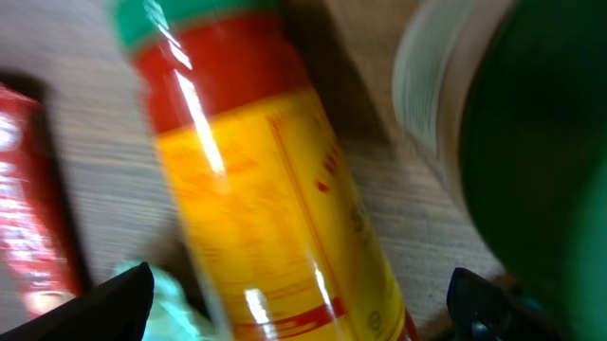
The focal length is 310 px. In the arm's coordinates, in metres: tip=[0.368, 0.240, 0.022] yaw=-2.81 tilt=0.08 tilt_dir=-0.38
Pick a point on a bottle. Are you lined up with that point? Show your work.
Bottle: pixel (298, 279)
Going straight down, the gripper lands at: (305, 224)
Error right in the picture ≈ 0.001 m
Error up in the picture ≈ 0.019 m (measured parallel to the ground, though from here the point appears below the landing spot)
Picture right, in the arm's axes = (cos(yaw), sin(yaw)) = (cos(-2.81), sin(-2.81)) = (-0.946, -0.326)
Picture up, in the arm's axes = (-sin(yaw), cos(yaw)) = (0.326, -0.946)
Move = error right × picture right + error up × picture up = 0.001 × (-0.946, -0.326) + 0.019 × (0.326, -0.946) = (0.005, -0.018) m
Target = tip + move = (0.368, 0.240) + (0.005, -0.018) = (0.373, 0.222) m
Distance to move = √(0.005² + (-0.018)²) = 0.019 m
Lined up (within 0.02 m)? 0.019 < 0.02, so yes
